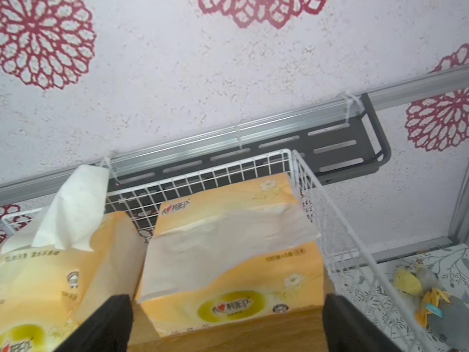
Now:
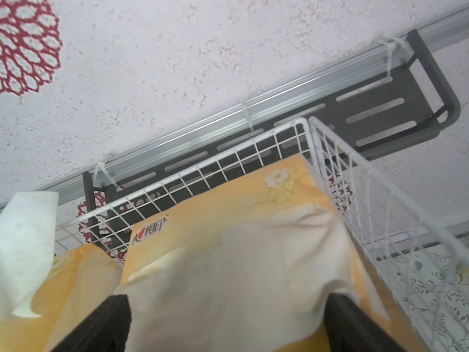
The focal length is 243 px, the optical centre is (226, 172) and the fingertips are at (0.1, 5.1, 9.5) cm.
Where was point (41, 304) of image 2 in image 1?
[94, 243]
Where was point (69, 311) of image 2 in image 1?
[111, 252]
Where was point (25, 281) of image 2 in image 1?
[81, 227]
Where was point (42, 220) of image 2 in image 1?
[97, 186]
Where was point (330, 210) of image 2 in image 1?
[301, 208]
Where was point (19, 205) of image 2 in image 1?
[83, 173]
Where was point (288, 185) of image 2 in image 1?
[275, 190]
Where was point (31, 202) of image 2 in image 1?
[91, 173]
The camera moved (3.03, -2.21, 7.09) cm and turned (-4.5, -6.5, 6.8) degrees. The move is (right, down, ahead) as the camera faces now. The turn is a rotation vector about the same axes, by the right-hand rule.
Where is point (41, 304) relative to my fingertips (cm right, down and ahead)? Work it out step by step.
Same point in image 1: (94, 243)
Lens distortion: small
With the camera's turn undone = (94, 243) rotated by (4.5, 6.5, -6.8) degrees = (137, 232)
Shift in x = 137 - 41 = 96 px
Pixels from centre = 137 - 226 = -89 px
Depth = (focal length * move right - pixels from centre * move ahead) / shift = (243 * 3.03 - (-89) * 7.09) / 96 = (736.29 - (-631.01)) / 96 = 1367.3 / 96 = 14.2 cm
Right of the camera ≈ -10.8 cm
Down from the camera ≈ 7.1 cm
Offset = (right, down, depth) - fingertips = (-10.8, 7.1, 14.2) - (0.1, 5.1, 9.5) = (-10.9, 2.0, 4.7) cm
Would closing now pinch that exact spot? no
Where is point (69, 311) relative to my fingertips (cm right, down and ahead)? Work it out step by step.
Same point in image 1: (111, 252)
Lens distortion: small
With the camera's turn undone = (111, 252) rotated by (4.5, 6.5, -6.8) degrees = (154, 239)
Shift in x = 154 - 69 = 85 px
Pixels from centre = 154 - 226 = -72 px
Depth = (focal length * move right - pixels from centre * move ahead) / shift = (243 * 3.03 - (-72) * 7.09) / 85 = (736.29 - (-510.48)) / 85 = 1246.77 / 85 = 14.7 cm
Right of the camera ≈ -9.5 cm
Down from the camera ≈ 7.9 cm
Offset = (right, down, depth) - fingertips = (-9.5, 7.9, 14.7) - (0.1, 5.1, 9.5) = (-9.6, 2.8, 5.2) cm
Would closing now pinch that exact spot? no
